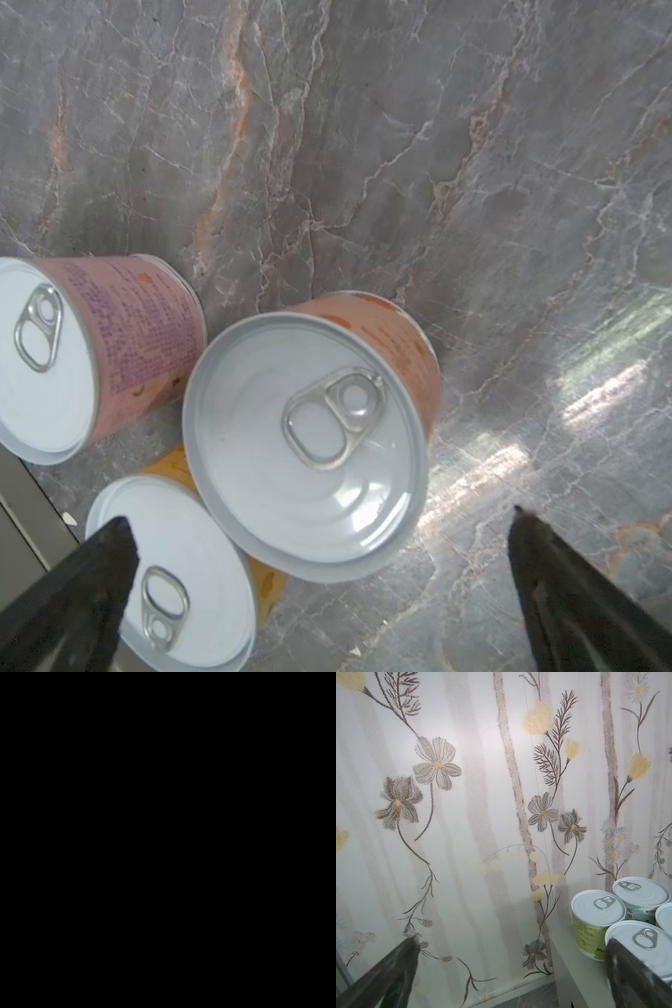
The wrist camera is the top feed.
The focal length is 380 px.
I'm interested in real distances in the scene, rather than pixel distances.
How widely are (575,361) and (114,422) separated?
0.585ft

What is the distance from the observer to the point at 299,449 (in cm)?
11.7

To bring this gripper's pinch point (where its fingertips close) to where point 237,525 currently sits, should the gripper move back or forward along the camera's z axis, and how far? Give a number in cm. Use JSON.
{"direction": "forward", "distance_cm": 3.2}

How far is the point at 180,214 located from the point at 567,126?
16.1 cm

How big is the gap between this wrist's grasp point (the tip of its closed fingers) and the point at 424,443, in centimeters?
3.6

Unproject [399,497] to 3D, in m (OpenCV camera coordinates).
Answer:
(0.018, 0.043, 0.111)

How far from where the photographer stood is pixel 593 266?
132 mm

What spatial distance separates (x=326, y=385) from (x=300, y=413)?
0.013 meters

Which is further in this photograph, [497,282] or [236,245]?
[236,245]

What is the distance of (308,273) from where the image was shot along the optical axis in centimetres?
16.4

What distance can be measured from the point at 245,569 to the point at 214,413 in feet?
0.177

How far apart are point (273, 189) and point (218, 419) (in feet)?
0.309

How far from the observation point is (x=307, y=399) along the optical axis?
0.373 ft

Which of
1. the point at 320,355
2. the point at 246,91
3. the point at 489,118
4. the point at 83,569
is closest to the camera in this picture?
the point at 83,569

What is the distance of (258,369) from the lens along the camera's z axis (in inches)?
4.60

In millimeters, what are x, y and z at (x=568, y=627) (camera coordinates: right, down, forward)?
(46, 54, 78)

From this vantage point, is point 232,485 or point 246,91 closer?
point 232,485

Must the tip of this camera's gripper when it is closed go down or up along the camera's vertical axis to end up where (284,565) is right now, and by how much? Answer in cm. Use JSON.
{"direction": "down", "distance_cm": 2.2}

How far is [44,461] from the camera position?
0.152 m

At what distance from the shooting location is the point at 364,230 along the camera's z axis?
0.153 metres

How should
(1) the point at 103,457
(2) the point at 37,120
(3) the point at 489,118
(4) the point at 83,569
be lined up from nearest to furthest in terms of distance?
(4) the point at 83,569, (3) the point at 489,118, (2) the point at 37,120, (1) the point at 103,457

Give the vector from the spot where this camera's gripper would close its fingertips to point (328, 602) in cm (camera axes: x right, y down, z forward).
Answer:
(0.0, 7.8, 10.0)

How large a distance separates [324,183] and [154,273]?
0.288 feet

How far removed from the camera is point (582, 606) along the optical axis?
73 mm

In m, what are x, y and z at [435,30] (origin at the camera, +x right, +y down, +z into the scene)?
(0.035, -0.101, 0.132)

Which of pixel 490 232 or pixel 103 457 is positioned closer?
pixel 490 232

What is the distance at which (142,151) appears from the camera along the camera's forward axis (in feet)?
0.586
